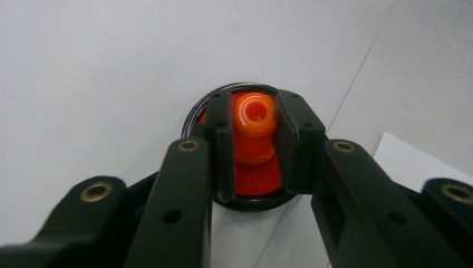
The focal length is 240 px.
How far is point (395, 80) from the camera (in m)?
0.154
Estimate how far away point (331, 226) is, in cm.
7.0
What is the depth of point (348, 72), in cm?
15.5
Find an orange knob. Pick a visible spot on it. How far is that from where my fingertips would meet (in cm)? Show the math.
Where the fingertips would meet: at (247, 123), depth ~ 10.8 cm
Orange knob: at (254, 106), depth ~ 10.4 cm
Ahead = object depth - fingertip depth = 10.4 - 10.8 = -0.4 cm
Right of the fingertips ~ 0.3 cm
Down from the fingertips ~ -0.7 cm
Straight-line distance = sqrt(ahead**2 + right**2 + down**2) = sqrt((-0.4)**2 + 0.3**2 + (-0.7)**2) = 0.9 cm
